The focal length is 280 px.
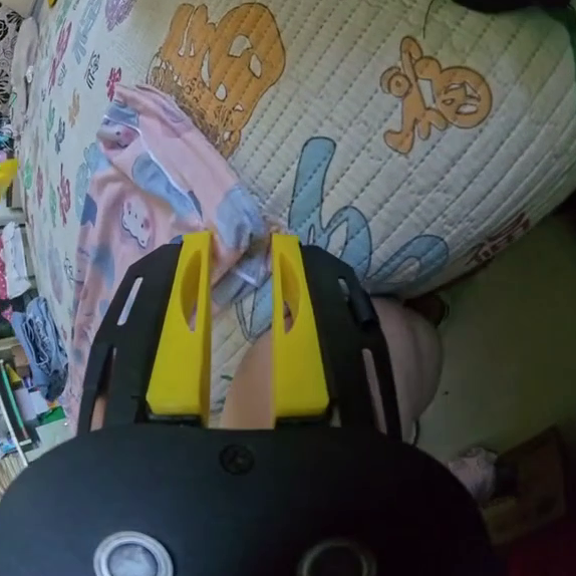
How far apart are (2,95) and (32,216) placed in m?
1.227

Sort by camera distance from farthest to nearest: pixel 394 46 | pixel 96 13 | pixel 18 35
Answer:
pixel 18 35, pixel 96 13, pixel 394 46

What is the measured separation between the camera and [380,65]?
12.8cm

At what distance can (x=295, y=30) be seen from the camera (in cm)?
14.3

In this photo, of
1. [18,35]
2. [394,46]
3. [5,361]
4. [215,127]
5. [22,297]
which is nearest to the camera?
[394,46]

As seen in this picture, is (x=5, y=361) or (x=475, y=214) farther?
(x=5, y=361)

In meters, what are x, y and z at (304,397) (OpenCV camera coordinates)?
(0.005, 0.027, 0.068)

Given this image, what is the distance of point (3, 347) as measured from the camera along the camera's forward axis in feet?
5.830

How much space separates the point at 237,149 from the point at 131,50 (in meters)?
0.255

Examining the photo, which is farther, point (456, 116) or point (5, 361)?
point (5, 361)

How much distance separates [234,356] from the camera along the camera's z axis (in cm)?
24.2

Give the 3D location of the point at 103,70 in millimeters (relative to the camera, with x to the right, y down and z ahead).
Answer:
(-272, -328, 281)

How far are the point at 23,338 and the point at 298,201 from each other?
105.2 centimetres

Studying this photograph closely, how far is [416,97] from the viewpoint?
0.126 meters

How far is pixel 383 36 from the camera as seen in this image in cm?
12.0

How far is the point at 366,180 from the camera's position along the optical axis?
15.3 cm

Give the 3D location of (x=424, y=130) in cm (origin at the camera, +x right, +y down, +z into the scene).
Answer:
(7.9, -8.1, 13.1)

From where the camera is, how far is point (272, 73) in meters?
0.160

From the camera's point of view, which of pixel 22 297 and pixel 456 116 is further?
pixel 22 297

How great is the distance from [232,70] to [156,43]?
0.477ft

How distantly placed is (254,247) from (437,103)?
0.144 m

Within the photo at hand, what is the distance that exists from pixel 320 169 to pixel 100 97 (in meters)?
0.389

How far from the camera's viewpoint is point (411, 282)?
0.614ft
